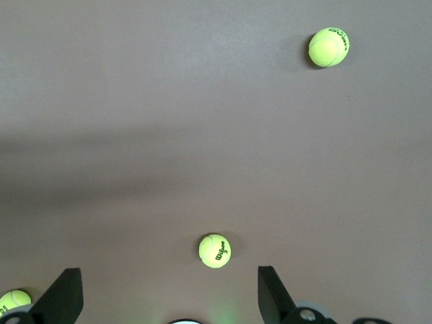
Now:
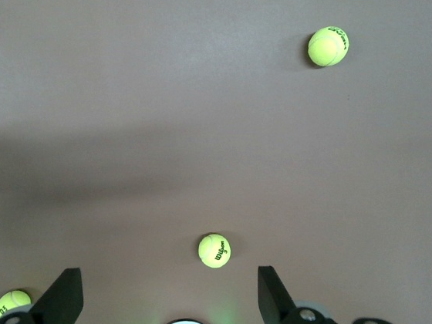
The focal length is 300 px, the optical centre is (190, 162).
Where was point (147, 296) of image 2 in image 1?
[147, 296]
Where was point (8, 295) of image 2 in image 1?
[8, 294]
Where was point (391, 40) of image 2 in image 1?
[391, 41]
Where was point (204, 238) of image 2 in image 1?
[205, 239]
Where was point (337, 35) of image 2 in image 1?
[338, 35]
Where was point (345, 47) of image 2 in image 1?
[346, 48]
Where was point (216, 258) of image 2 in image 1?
[216, 258]
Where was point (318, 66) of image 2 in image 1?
[319, 67]
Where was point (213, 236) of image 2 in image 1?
[213, 236]
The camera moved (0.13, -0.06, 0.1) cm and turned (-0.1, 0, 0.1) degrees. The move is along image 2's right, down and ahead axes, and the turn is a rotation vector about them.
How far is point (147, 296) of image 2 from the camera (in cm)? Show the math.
Match in image 1: (147, 296)
Lens distortion: small
Without the rotation = (147, 296) rotated by (0.1, 0, -0.1) degrees = (147, 295)
Disparity in y = 295 - 296 = -1 px, too small to triangulate
Estimated depth ≈ 69.3 cm
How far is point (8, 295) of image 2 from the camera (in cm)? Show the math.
Match in image 1: (8, 294)
Lens distortion: small
Without the rotation = (8, 294) rotated by (0.1, 0, -0.1) degrees = (8, 294)
Disparity in y = 294 - 295 = -1 px, too small to triangulate
Estimated depth ≈ 65.6 cm
